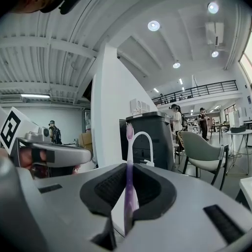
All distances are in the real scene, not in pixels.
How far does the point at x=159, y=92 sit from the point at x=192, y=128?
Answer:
Approx. 12.9 feet
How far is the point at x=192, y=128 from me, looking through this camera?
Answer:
Approx. 12.7 feet
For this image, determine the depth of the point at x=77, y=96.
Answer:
Approx. 8.5 feet
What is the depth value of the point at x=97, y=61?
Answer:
Approx. 4.1 feet
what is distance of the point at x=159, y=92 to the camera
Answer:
Approx. 19.2 feet
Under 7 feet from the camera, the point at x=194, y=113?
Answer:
No
